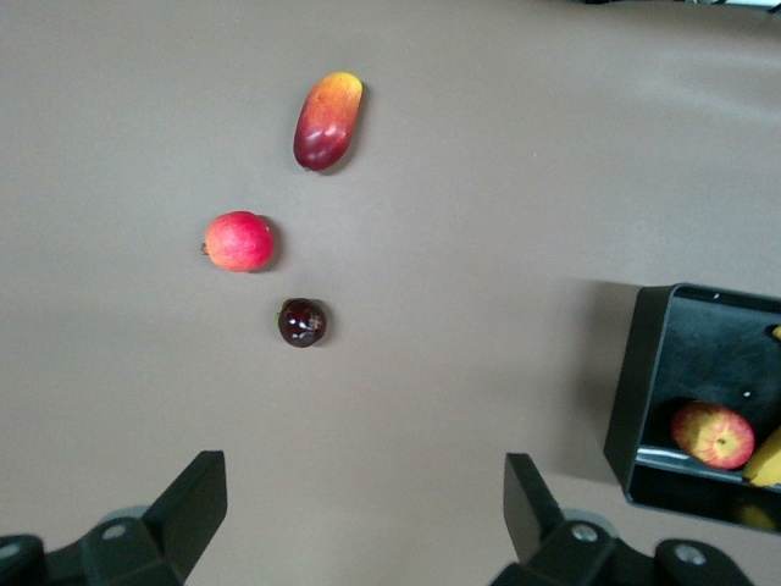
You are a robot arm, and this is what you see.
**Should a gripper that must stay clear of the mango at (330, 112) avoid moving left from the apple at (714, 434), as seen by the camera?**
yes

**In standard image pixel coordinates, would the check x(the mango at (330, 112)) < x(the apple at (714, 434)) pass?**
yes

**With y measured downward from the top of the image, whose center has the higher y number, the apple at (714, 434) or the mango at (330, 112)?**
the apple

